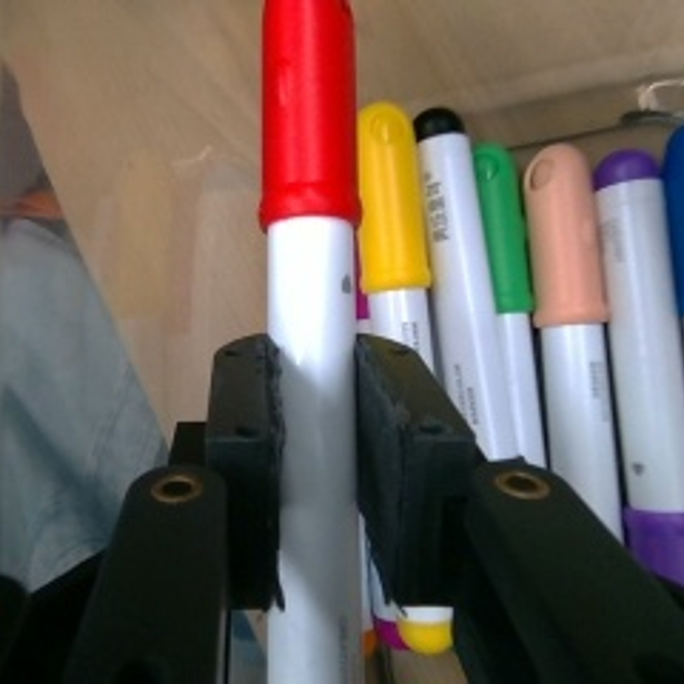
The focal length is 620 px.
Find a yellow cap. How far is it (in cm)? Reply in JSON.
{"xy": [386, 155], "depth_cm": 15.6}
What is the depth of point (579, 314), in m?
0.152
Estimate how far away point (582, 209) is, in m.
0.154
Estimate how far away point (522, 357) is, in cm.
15.7
